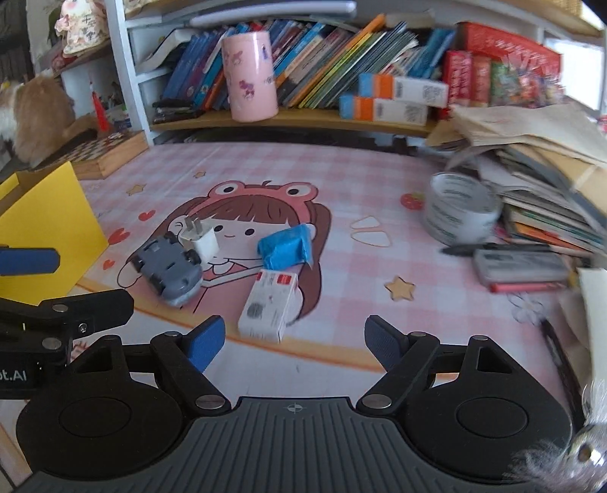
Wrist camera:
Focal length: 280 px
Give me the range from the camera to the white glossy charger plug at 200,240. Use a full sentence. The camera's distance to the white glossy charger plug at 200,240 comes out to 0.241 m.
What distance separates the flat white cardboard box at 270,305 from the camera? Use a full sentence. The distance from the camera to the flat white cardboard box at 270,305 is 0.197 m.
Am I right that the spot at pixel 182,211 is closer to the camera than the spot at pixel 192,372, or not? Nope.
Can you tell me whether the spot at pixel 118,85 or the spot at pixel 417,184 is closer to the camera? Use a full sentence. Of the two, the spot at pixel 118,85 and the spot at pixel 417,184, the one nearest the camera is the spot at pixel 417,184.
